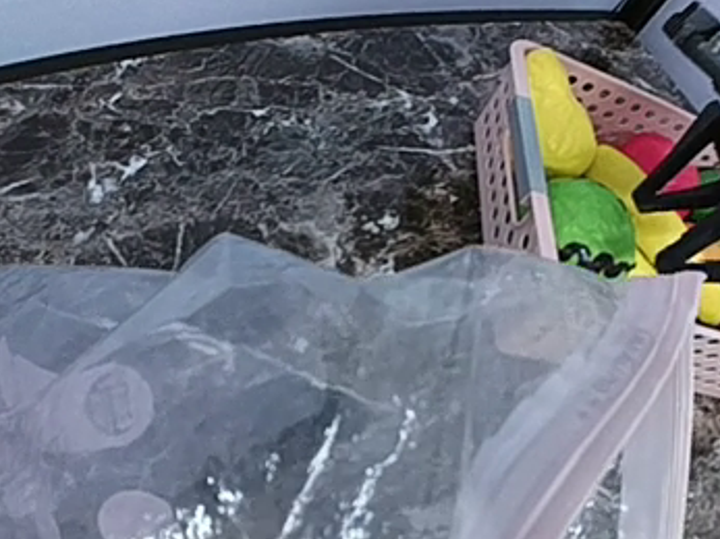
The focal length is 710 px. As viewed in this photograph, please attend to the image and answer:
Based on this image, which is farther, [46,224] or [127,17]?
[127,17]

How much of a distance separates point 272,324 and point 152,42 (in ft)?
0.78

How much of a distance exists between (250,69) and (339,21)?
11.8 cm

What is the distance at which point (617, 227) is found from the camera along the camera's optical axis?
0.40 m

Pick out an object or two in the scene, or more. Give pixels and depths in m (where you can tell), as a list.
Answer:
- zipper (557, 477): 0.099 m
- zip-top bag (200, 523)

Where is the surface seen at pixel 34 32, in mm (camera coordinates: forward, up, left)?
(416, 155, 213)

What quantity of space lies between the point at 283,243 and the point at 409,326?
0.281 feet

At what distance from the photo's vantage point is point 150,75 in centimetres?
43.5

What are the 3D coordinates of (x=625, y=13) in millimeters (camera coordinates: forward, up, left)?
(773, 311, -310)

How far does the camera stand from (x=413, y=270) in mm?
415

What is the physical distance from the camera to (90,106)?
1.330 feet

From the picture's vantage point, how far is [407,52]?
1.781ft

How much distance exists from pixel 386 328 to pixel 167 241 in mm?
130

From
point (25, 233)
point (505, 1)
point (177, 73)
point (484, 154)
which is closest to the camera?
point (25, 233)

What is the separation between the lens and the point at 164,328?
1.189 feet

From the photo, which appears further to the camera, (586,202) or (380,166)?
(380,166)

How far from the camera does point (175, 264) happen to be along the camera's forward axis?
0.37 meters

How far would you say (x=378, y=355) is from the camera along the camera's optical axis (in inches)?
15.17
